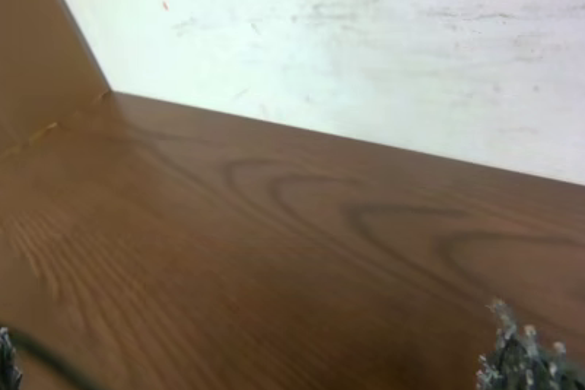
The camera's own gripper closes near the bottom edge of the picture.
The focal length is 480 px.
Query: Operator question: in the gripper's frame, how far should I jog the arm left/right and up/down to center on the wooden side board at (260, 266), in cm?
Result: Move 2.1 cm to the right and 15.4 cm down.
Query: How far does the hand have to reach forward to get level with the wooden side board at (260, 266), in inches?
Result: 12.0 in.
